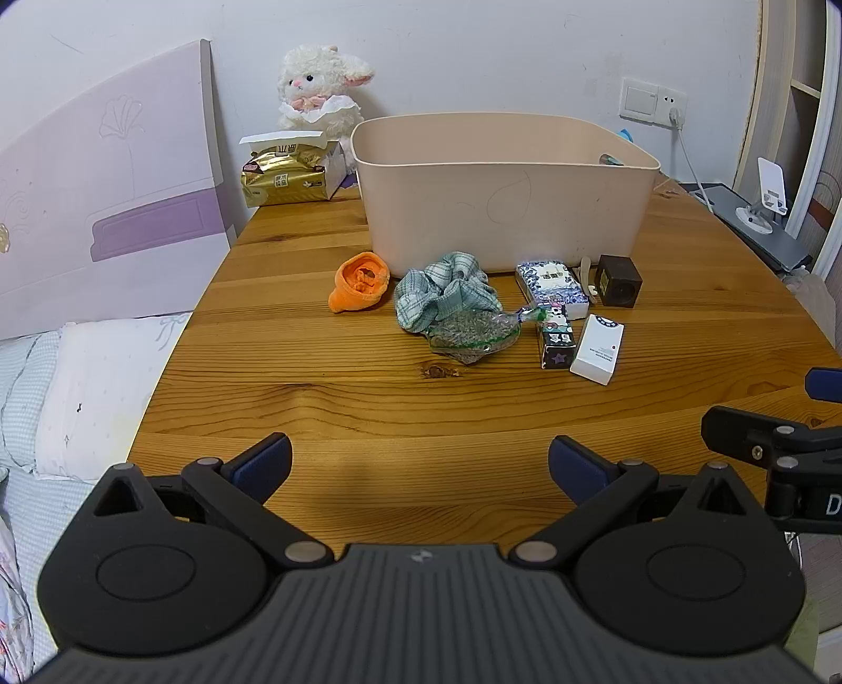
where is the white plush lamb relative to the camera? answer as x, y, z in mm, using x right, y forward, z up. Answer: (-163, 495, 415)
